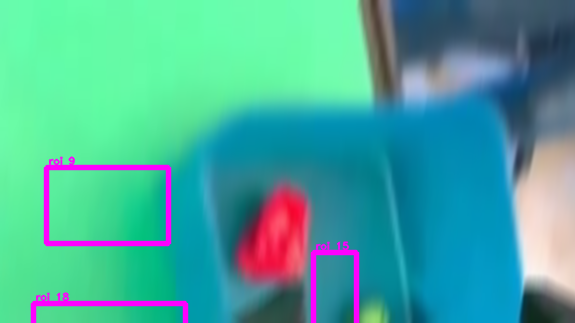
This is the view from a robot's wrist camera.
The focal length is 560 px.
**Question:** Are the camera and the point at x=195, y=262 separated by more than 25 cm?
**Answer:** no

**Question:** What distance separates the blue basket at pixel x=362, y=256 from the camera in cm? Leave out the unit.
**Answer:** 25.4

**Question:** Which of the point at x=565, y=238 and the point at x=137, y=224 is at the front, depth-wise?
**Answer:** point at x=137, y=224

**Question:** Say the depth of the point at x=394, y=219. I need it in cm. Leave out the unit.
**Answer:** 26.4

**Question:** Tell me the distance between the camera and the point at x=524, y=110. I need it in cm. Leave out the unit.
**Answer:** 99.9

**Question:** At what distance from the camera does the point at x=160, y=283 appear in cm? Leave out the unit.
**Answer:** 21.3

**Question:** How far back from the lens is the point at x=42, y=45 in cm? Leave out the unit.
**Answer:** 20.4

